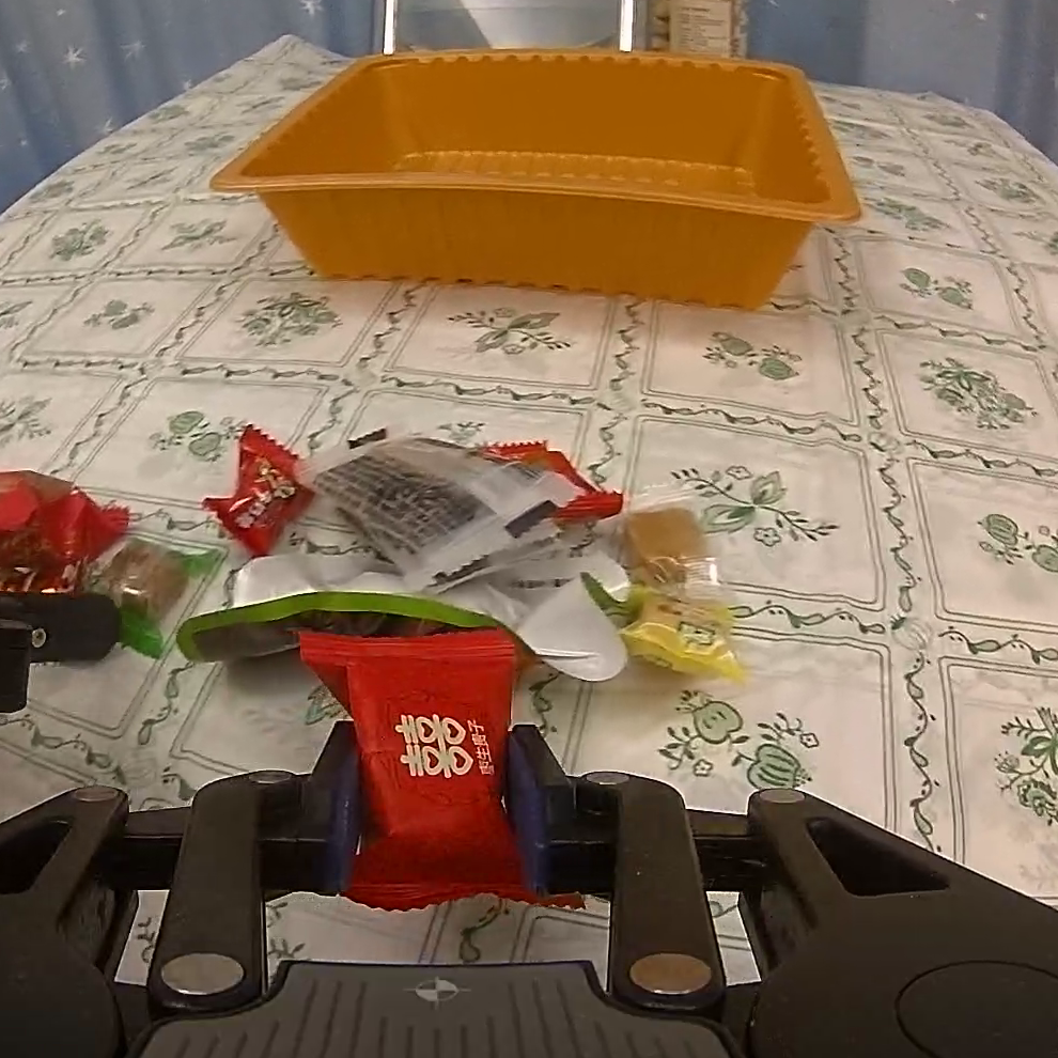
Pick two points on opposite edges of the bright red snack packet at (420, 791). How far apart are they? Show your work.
Actual span ≈ 4.5 cm
Edge pixels: (407, 638), (430, 903)
Apparent span = √((430 - 407)² + (903 - 638)²) = 266 px
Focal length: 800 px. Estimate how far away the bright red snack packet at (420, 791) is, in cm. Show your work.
Distance from the camera = focal length × actual span / apparent span = 800 × 4.5 / 266 = 13.5 cm
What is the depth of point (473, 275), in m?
0.342
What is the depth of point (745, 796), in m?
0.174
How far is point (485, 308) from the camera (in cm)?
33.5
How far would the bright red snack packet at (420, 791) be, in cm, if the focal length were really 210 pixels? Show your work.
Distance from the camera = focal length × actual span / apparent span = 210 × 4.5 / 266 = 3.6 cm
